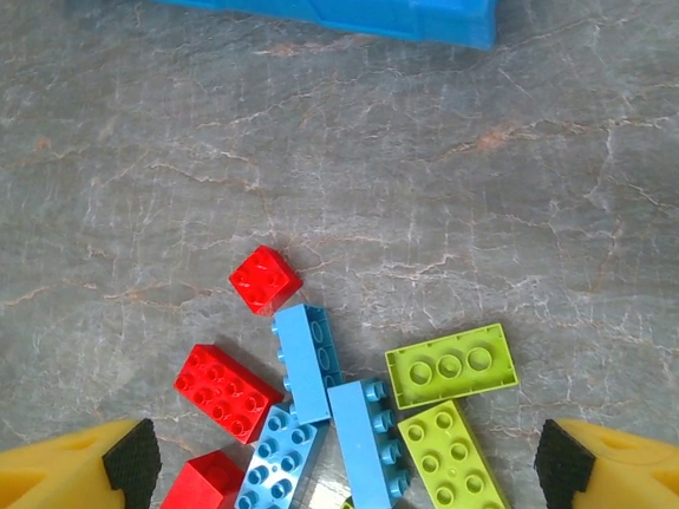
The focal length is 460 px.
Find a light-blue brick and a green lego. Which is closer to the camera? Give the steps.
Light-blue brick: at (307, 352), depth ≈ 25.2 cm
Green lego: at (472, 507), depth ≈ 22.3 cm
Depths: 22.3 < 25.2
Closer to the camera: green lego
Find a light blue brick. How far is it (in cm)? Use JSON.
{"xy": [378, 477], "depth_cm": 22.8}
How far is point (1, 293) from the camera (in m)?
0.390
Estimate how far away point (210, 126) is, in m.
0.341
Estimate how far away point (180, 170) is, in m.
0.344
